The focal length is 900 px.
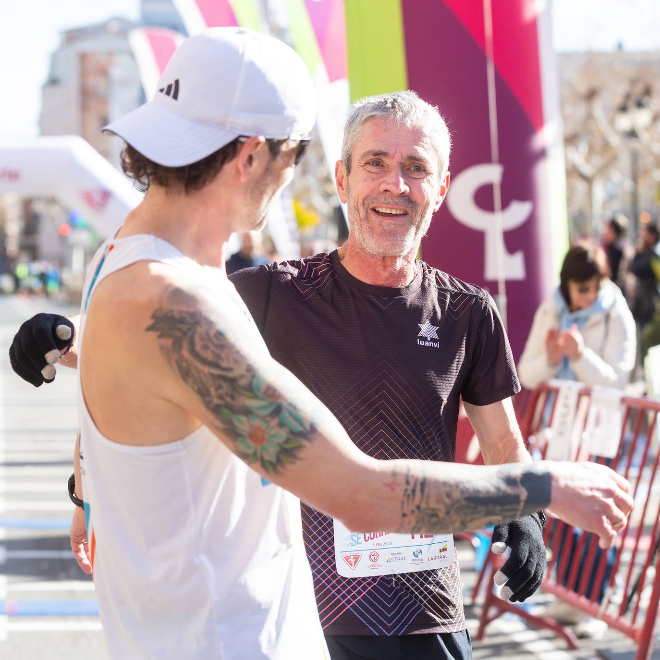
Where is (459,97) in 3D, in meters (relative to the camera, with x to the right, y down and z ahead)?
(0.74, -1.32, 5.08)

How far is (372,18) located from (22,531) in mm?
4280

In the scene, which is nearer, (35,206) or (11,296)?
(11,296)

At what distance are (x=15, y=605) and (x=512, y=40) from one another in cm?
425

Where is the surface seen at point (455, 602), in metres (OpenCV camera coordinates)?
(0.31, 0.67, 2.22)

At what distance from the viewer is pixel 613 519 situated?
150cm

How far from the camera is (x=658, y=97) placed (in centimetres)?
2895

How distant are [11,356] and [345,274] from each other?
35.0 inches

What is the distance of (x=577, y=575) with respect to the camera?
14.4ft

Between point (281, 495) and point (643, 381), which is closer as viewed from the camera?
point (281, 495)

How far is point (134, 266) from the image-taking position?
142cm

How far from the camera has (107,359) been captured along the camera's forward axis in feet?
4.61

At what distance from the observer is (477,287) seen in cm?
253

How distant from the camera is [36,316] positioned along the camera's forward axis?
6.40ft

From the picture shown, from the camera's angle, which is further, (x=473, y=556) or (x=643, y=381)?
(x=643, y=381)

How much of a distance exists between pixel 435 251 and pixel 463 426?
3.43 feet

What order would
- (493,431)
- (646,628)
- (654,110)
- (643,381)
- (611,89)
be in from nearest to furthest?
1. (493,431)
2. (646,628)
3. (643,381)
4. (654,110)
5. (611,89)

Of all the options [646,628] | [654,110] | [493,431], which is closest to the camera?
[493,431]

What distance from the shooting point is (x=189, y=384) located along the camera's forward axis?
1.38 meters

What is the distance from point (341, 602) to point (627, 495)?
2.91 feet

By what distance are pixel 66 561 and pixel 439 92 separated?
376cm

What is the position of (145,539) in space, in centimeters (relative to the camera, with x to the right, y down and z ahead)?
(-30, 34, 148)

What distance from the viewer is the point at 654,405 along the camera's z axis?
3.87 m
